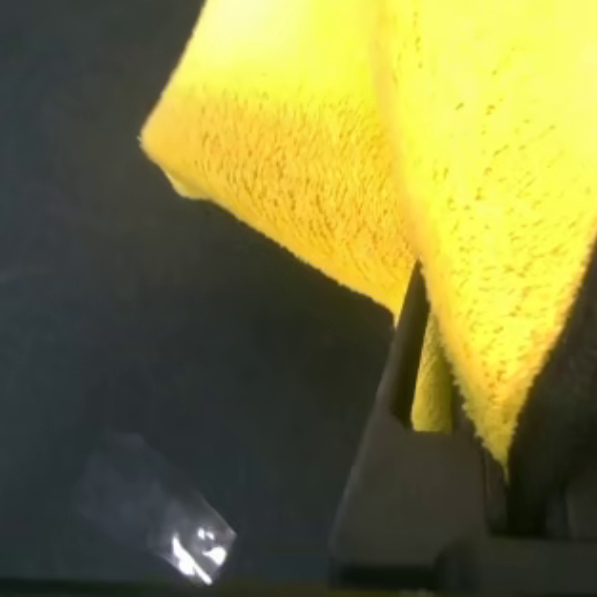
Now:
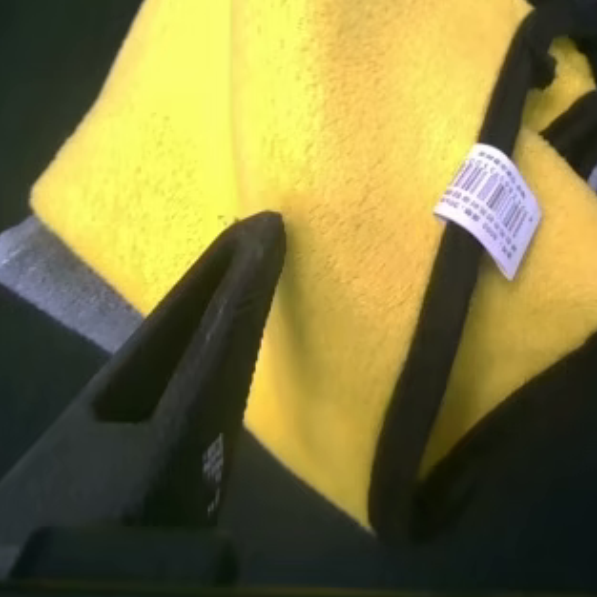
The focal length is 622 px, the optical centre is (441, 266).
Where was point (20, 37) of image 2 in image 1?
out of view
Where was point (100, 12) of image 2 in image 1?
out of view
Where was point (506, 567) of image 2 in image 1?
out of view
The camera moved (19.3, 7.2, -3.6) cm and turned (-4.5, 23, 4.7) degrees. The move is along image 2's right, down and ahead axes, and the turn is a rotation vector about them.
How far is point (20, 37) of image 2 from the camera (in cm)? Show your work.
In image 1: out of view, so can't triangulate
Estimated depth ≈ 22.2 cm
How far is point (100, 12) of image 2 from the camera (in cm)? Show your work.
In image 1: out of view, so can't triangulate
Estimated depth ≈ 22.5 cm
